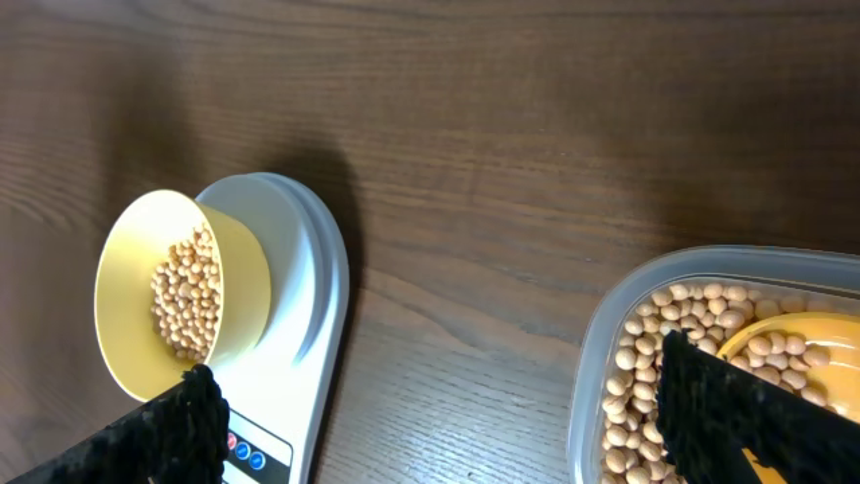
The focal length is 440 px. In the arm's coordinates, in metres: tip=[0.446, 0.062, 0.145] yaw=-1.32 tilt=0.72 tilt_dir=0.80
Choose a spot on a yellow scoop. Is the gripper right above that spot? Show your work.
Yellow scoop: pixel (806, 338)
Where the gripper would land: (545, 349)
Offset right in the image ≈ 0.095 m
Offset up in the image ≈ 0.011 m
Image right, in the arm's axes = (cos(yaw), sin(yaw)) = (cos(-1.32), sin(-1.32)) = (0.248, -0.969)
Image up, in the arm's axes = (-sin(yaw), cos(yaw)) = (0.969, 0.248)
Move = offset right * image right + offset up * image up = 0.095 * (0.248, -0.969) + 0.011 * (0.969, 0.248) = (0.034, -0.089) m
Goal = tip + move = (0.446, 0.062) + (0.034, -0.089) = (0.480, -0.027) m
Distance to move = sqrt(0.034^2 + (-0.089)^2) = 0.095 m
Lined up (within 0.02 m)? 0.095 >= 0.02, so no
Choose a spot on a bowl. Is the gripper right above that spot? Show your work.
Bowl: pixel (128, 269)
Where the gripper would land: (545, 349)
Offset right in the image ≈ -0.247 m
Offset up in the image ≈ 0.045 m
Image right, in the arm's axes = (cos(yaw), sin(yaw)) = (cos(-1.32), sin(-1.32)) = (0.248, -0.969)
Image up, in the arm's axes = (-sin(yaw), cos(yaw)) = (0.969, 0.248)
Move = offset right * image right + offset up * image up = -0.247 * (0.248, -0.969) + 0.045 * (0.969, 0.248) = (-0.018, 0.251) m
Goal = tip + move = (0.446, 0.062) + (-0.018, 0.251) = (0.428, 0.313) m
Distance to move = sqrt((-0.018)^2 + 0.251^2) = 0.252 m
Lined up (within 0.02 m)? 0.252 >= 0.02, so no
